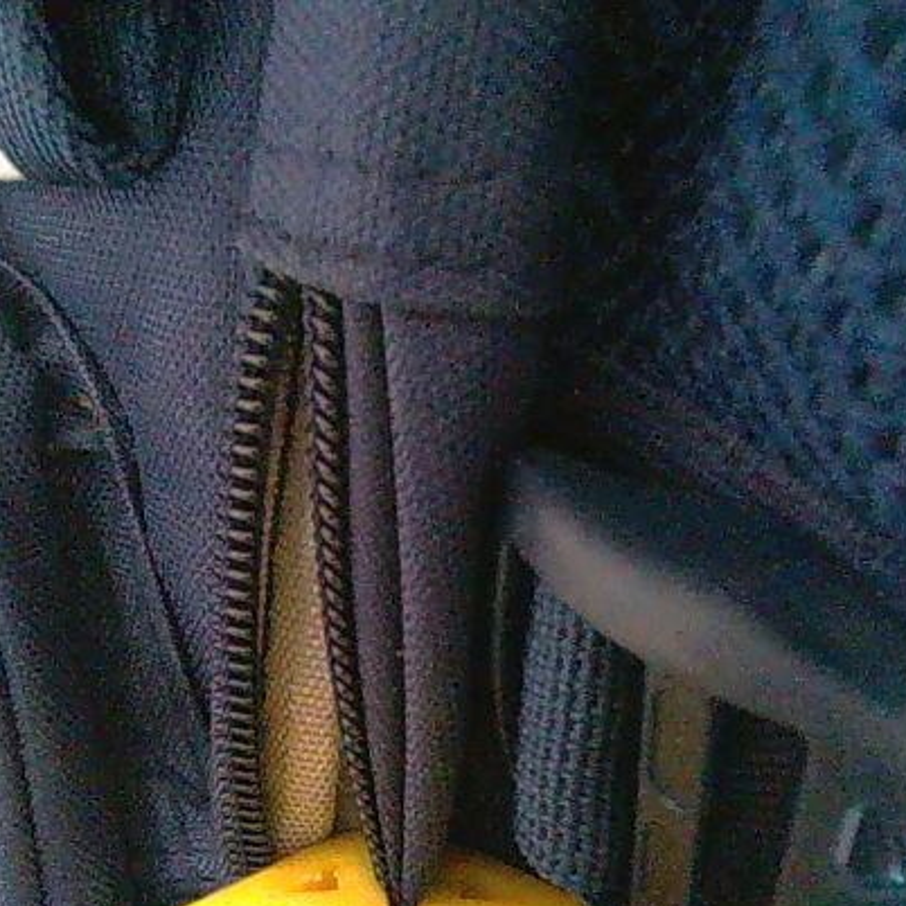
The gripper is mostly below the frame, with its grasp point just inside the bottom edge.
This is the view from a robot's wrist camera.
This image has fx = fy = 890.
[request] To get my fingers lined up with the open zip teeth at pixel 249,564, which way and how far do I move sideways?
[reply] 0.014 m to the left.
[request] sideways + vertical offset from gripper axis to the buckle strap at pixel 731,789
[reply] Move 0.024 m to the right and 0.029 m up to align with the buckle strap at pixel 731,789.
